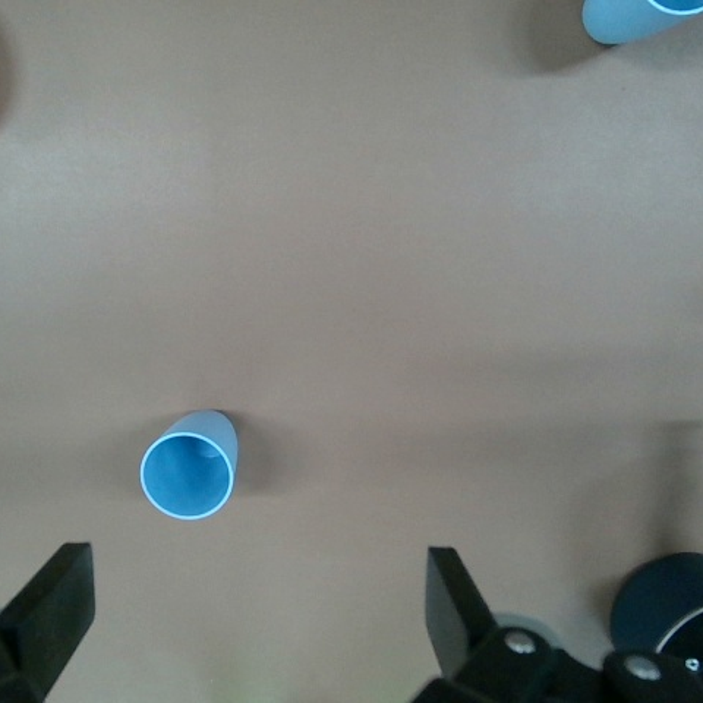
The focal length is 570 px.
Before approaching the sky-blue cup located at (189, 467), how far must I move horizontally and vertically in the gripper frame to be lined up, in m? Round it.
left by 0.09 m, then down by 0.09 m

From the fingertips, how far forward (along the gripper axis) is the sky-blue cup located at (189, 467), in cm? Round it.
around 37 cm

